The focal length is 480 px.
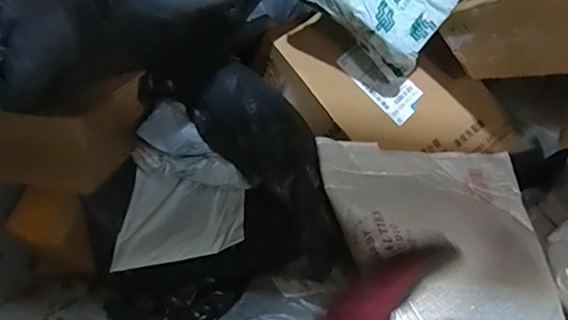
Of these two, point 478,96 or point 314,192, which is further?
point 478,96

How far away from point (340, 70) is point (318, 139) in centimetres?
12.3

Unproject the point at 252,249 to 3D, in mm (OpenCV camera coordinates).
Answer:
(-36, 105, 559)

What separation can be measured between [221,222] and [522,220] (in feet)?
1.240

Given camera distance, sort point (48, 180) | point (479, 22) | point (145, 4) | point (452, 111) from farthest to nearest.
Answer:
point (452, 111) → point (48, 180) → point (479, 22) → point (145, 4)

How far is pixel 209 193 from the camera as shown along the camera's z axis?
0.656 m

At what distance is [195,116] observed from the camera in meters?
0.659

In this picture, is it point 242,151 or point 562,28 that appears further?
point 242,151

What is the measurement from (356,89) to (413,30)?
4.92 inches

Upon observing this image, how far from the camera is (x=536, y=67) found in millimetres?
564

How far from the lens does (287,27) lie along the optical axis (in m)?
0.660

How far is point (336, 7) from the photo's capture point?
55.9 centimetres

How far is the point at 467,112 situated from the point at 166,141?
437 mm

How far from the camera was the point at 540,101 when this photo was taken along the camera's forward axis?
0.760 m

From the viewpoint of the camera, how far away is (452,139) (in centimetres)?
68.2

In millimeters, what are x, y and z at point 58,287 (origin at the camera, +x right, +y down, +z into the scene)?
(-318, 179, 676)

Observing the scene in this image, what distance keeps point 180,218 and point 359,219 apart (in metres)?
0.243

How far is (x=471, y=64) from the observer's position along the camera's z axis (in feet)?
2.093

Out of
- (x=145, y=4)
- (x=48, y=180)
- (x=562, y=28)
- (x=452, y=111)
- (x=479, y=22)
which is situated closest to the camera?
(x=145, y=4)

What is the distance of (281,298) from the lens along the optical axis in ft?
1.751

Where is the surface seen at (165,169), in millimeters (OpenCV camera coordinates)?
(-158, 13, 643)

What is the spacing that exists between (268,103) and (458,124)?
0.955ft
